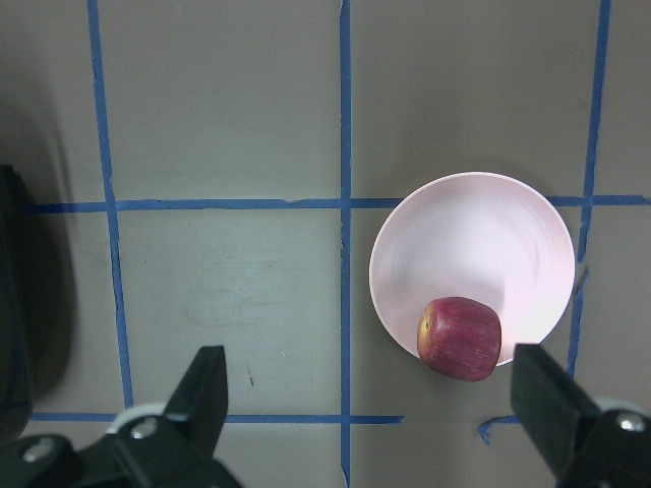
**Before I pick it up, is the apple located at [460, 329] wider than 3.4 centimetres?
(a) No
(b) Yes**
b

